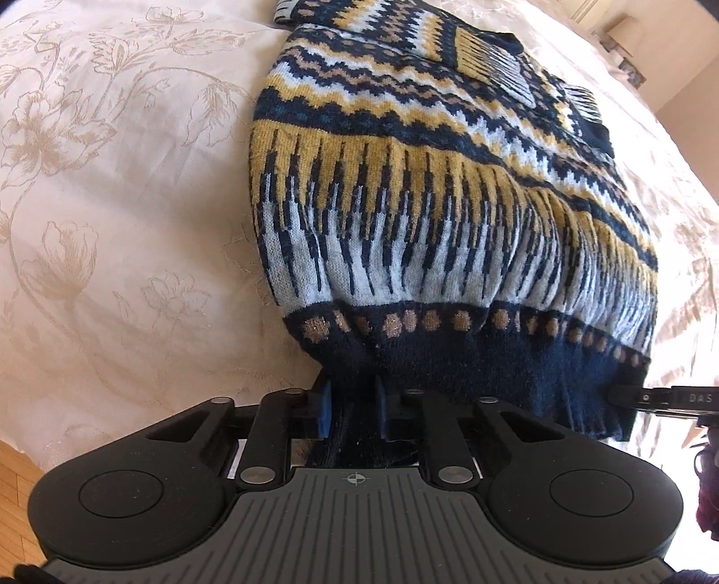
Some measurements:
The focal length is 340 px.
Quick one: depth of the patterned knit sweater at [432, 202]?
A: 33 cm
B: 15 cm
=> B: 15 cm
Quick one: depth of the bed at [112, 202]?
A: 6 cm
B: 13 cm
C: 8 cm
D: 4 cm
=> B: 13 cm
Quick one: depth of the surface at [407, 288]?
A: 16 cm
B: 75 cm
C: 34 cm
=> A: 16 cm
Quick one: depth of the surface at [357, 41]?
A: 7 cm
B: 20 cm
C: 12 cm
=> B: 20 cm
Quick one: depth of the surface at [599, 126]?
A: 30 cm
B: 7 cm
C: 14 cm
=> A: 30 cm
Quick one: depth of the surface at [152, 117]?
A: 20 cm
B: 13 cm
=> B: 13 cm
